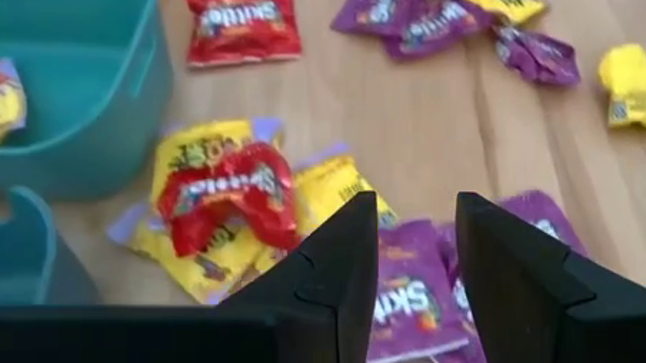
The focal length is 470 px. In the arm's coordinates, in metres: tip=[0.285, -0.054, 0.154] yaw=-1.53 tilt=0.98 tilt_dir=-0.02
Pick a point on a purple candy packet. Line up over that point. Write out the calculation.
Purple candy packet: at (536, 55)
Where the gripper would land: (380, 343)
Gap right in the image ≈ 0.116 m
Gap up in the image ≈ 0.202 m
Image right, in the arm's axes = (cos(yaw), sin(yaw)) = (cos(-1.53), sin(-1.53)) = (0.041, -0.999)
Image up, in the arm's axes = (-sin(yaw), cos(yaw)) = (0.999, 0.041)
Move = gap right × image right + gap up × image up = 0.116 × (0.041, -0.999) + 0.202 × (0.999, 0.041) = (0.207, -0.108) m
Goal = tip + move = (0.285, -0.054) + (0.207, -0.108) = (0.492, -0.162) m
Distance to move = √(0.207² + (-0.108)²) = 0.233 m
Already lined up (within 0.02 m)? 0.233 ≥ 0.02, so no
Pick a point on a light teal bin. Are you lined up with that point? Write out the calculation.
Light teal bin: at (82, 35)
Where the gripper would land: (380, 343)
Gap right in the image ≈ -0.211 m
Gap up in the image ≈ 0.196 m
Image right, in the arm's axes = (cos(yaw), sin(yaw)) = (cos(-1.53), sin(-1.53)) = (0.041, -0.999)
Image up, in the arm's axes = (-sin(yaw), cos(yaw)) = (0.999, 0.041)
Move = gap right × image right + gap up × image up = -0.211 × (0.041, -0.999) + 0.196 × (0.999, 0.041) = (0.187, 0.219) m
Goal = tip + move = (0.285, -0.054) + (0.187, 0.219) = (0.472, 0.165) m
Distance to move = √(0.187² + 0.219²) = 0.288 m
Lined up (within 0.02 m)? 0.288 ≥ 0.02, so no
